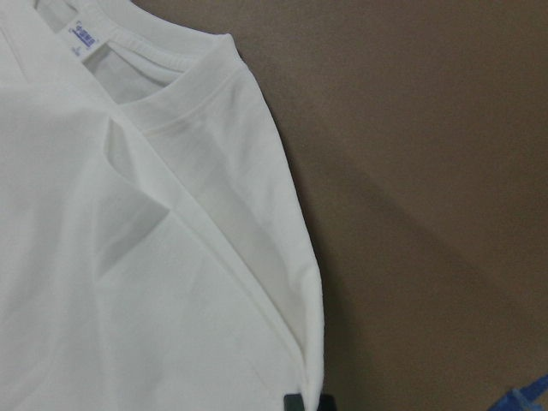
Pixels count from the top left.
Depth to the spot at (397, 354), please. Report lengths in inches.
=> Its depth is about 7.7 inches.
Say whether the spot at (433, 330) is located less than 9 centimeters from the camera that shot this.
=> No
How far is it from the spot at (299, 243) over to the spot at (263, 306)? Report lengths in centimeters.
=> It comes to 3.6 centimeters.
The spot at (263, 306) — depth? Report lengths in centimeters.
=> I'd estimate 19.8 centimeters.
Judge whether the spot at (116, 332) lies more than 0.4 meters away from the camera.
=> No
